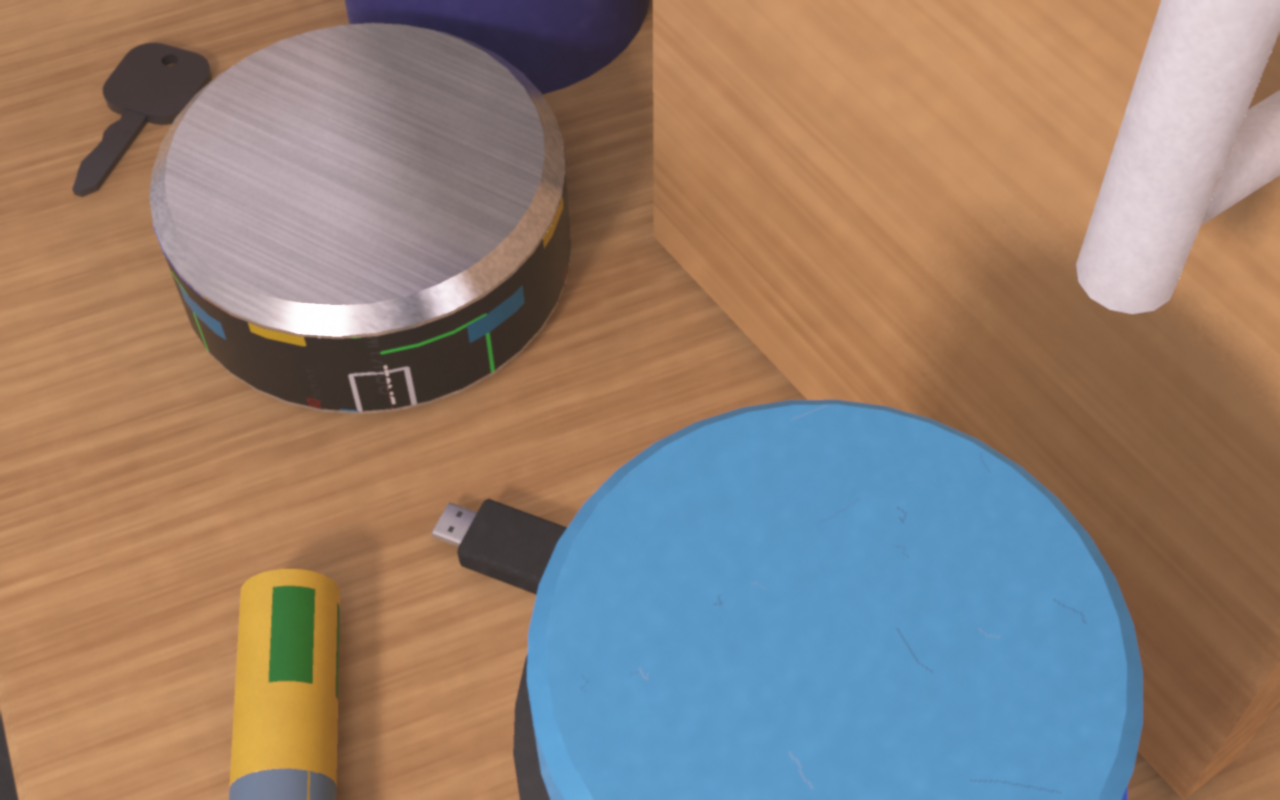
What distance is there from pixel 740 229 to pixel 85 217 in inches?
6.01

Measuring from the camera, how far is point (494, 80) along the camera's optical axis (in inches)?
14.06

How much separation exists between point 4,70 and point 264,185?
0.109 meters

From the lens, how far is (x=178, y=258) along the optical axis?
0.334m

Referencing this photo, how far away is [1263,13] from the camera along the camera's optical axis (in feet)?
0.488

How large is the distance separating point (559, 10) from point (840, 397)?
115 mm

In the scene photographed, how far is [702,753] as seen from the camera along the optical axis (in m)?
0.158

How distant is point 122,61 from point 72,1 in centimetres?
3.0

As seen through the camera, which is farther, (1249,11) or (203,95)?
(203,95)

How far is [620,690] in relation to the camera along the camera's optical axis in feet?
0.532

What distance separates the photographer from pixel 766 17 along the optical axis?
0.937 ft

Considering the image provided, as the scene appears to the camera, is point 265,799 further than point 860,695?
Yes

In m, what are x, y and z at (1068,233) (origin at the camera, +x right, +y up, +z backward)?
(0.062, 0.024, -0.245)

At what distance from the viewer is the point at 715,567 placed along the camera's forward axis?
17.0 centimetres

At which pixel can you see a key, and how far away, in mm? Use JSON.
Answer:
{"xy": [141, 103], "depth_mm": 398}

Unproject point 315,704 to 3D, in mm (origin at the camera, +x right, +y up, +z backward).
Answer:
(-57, -54, -298)

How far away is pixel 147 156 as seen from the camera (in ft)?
1.290

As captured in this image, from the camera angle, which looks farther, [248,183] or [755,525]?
[248,183]
